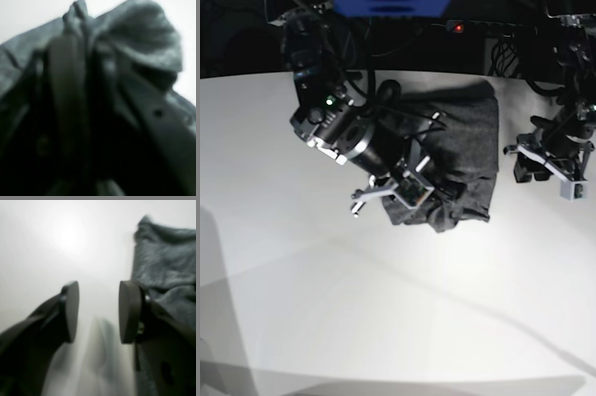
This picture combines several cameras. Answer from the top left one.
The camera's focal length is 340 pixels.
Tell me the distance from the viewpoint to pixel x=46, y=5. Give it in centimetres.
That's 27.5 centimetres.
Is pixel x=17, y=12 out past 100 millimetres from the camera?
Yes.
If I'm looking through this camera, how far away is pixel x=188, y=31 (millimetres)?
Around 280 millimetres.
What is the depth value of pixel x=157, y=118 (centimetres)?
Around 8.2 centimetres.
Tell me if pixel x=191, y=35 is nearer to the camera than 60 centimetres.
Yes.
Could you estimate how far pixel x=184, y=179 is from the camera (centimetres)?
6.3 centimetres, roughly.
